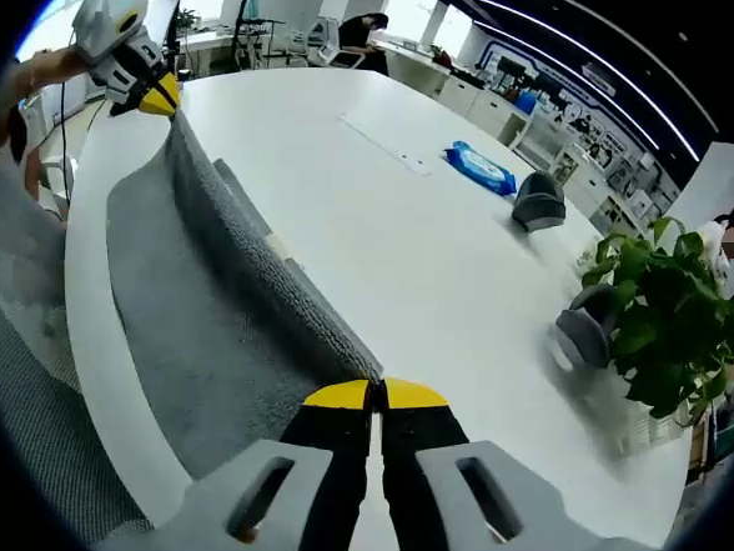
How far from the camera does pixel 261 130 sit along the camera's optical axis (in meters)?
0.40

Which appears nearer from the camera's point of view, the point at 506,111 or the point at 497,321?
the point at 497,321

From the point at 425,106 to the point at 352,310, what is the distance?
2.721 feet

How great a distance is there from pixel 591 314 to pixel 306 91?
2.706 ft

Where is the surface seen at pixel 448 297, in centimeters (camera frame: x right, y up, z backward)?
(9.5, -2.7, -29.6)

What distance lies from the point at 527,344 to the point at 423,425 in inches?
11.40

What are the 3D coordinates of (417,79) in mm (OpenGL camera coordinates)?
(657, 2522, -2677)

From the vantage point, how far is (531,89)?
3753 mm

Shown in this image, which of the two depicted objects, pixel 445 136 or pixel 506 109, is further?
pixel 506 109

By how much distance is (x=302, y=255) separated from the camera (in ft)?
0.90

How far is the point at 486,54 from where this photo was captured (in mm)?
4168

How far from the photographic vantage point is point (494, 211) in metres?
0.45

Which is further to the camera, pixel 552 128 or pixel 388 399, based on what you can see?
pixel 552 128

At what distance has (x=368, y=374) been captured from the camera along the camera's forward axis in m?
0.12

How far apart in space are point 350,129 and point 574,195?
2.44m

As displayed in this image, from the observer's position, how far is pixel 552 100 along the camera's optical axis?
3.63 meters

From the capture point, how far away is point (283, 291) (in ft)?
0.49

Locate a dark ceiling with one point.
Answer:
(654,45)
